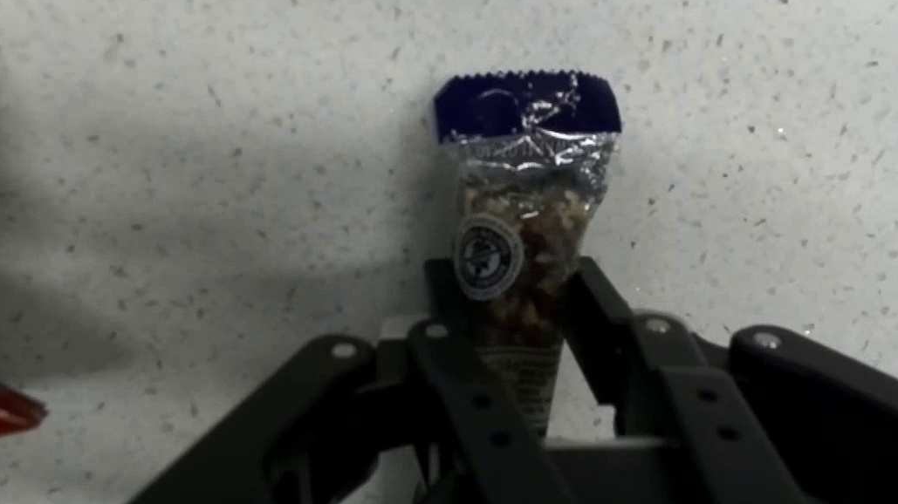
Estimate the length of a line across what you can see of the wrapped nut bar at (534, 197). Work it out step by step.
True span: about 7.6 cm
Opposite edges: (522, 71), (554, 387)
Apparent span = sqrt((554 - 522)^2 + (387 - 71)^2) = 318 px
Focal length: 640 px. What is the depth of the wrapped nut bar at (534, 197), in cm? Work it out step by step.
Depth = focal length * true span / apparent span = 640 * 7.6 / 318 = 15.3 cm
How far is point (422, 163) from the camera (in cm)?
16.4
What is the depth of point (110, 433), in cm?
18.3
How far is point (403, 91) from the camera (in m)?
0.16
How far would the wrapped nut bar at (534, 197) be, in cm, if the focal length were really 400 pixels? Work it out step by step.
Depth = focal length * true span / apparent span = 400 * 7.6 / 318 = 9.6 cm
